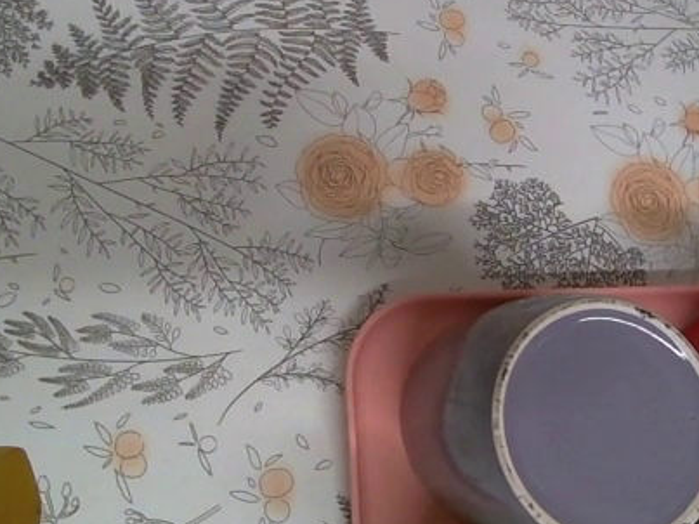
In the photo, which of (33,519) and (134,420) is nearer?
(33,519)

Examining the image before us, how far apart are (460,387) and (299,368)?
8.0cm

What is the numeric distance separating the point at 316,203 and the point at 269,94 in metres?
0.06

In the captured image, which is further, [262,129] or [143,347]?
[262,129]

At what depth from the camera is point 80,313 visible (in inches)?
10.60

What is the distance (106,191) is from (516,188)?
0.18 metres

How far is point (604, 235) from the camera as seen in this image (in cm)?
30.9

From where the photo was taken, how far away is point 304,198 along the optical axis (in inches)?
11.51

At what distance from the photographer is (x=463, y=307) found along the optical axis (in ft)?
0.93

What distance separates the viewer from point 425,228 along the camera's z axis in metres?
0.30

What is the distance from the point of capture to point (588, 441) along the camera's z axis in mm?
197

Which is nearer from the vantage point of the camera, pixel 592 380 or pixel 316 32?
pixel 592 380

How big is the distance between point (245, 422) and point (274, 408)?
0.01 meters

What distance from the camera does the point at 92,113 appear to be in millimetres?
287

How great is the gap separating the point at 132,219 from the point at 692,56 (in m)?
0.29

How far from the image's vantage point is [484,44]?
1.057 feet

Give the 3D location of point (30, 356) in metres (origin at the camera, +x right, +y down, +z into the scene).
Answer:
(-0.123, 0.036, 0.263)

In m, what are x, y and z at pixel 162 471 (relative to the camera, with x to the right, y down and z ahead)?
(-0.071, 0.079, 0.261)

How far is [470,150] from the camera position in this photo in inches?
12.16

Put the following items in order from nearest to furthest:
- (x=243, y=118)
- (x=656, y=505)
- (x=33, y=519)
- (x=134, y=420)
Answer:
(x=33, y=519)
(x=656, y=505)
(x=134, y=420)
(x=243, y=118)

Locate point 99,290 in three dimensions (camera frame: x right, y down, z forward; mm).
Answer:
(-100, 11, 272)

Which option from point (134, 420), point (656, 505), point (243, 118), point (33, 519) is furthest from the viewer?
point (243, 118)

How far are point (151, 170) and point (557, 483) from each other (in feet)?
0.65
